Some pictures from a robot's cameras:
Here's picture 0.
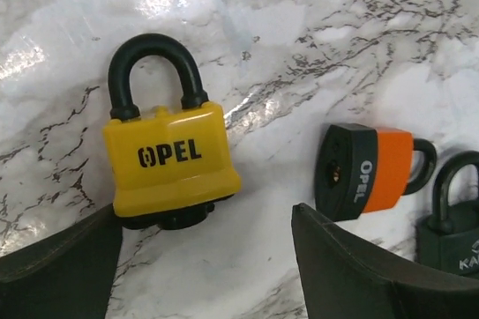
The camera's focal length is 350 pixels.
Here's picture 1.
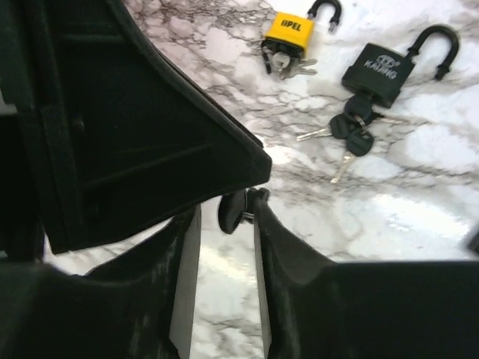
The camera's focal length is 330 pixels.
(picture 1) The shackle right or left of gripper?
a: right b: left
a
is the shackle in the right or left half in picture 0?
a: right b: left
b
